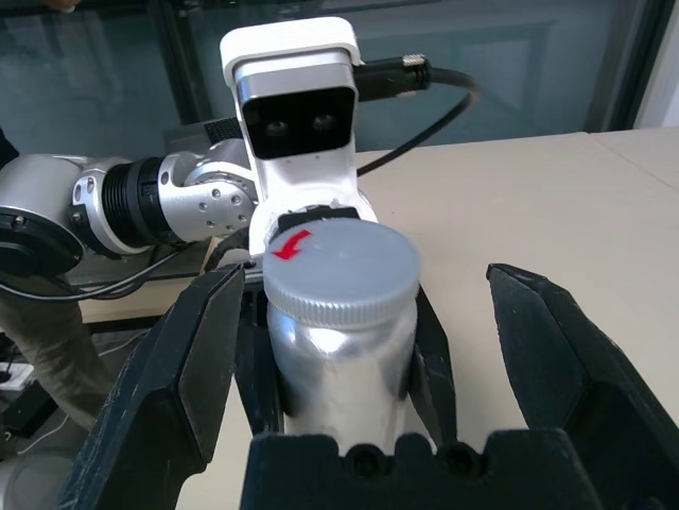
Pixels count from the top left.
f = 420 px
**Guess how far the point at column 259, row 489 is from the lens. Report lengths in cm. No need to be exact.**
6

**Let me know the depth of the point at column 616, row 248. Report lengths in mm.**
431

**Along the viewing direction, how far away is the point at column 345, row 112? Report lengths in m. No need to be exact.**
0.18

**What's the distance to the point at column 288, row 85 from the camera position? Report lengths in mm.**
168

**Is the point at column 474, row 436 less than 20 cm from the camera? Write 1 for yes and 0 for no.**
0

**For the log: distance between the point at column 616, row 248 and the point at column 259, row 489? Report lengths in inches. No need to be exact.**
19

